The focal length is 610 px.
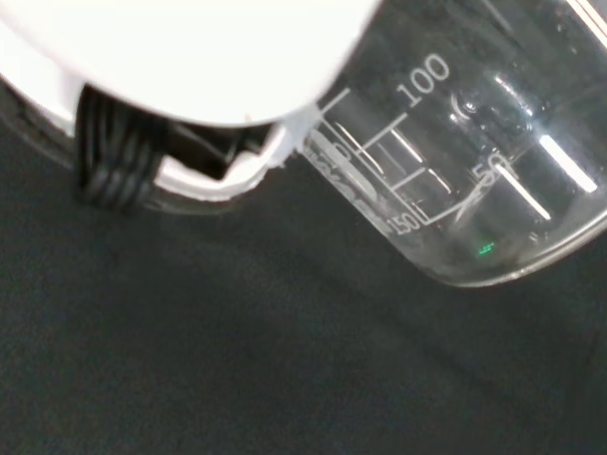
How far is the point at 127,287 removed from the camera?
243 millimetres

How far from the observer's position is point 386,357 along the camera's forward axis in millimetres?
281

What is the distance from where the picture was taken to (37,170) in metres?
0.24

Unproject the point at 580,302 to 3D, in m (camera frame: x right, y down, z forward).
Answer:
(0.147, 0.040, 0.324)

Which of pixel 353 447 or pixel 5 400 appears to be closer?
pixel 5 400

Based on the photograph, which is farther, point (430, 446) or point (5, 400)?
point (430, 446)

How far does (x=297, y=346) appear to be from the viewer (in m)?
0.27

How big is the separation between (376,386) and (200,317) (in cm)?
8.8

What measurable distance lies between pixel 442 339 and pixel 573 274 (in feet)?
0.29

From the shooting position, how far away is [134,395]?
24.0 cm

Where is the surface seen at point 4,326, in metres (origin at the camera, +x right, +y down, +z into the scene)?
(-0.109, 0.036, 0.226)

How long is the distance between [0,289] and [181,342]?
0.07 m

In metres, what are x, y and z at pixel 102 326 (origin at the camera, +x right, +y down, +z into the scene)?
(-0.078, 0.039, 0.239)

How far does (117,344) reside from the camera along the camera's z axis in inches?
9.44

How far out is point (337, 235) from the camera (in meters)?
0.28

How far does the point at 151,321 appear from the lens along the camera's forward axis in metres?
0.24

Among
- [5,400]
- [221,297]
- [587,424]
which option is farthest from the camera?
[587,424]

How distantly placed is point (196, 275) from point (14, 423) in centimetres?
8.4

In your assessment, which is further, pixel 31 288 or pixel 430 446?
pixel 430 446

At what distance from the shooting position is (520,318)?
1.017 ft

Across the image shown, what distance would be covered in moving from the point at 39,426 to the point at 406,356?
0.16m

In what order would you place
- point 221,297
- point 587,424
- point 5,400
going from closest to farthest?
point 5,400, point 221,297, point 587,424

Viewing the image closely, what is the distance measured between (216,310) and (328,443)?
0.253 feet
